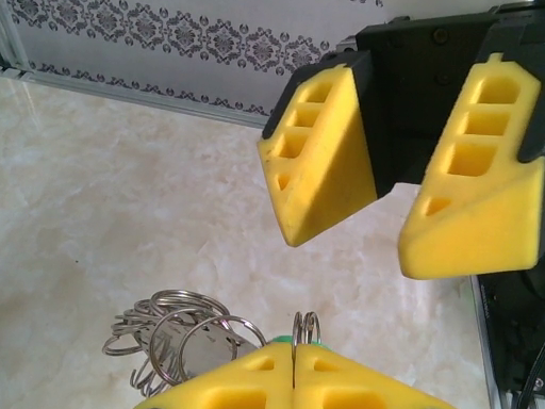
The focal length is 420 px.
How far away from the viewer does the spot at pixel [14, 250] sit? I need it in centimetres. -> 45.4 cm
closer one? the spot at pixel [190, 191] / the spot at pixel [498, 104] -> the spot at pixel [498, 104]
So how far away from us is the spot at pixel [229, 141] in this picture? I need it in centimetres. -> 60.4 cm
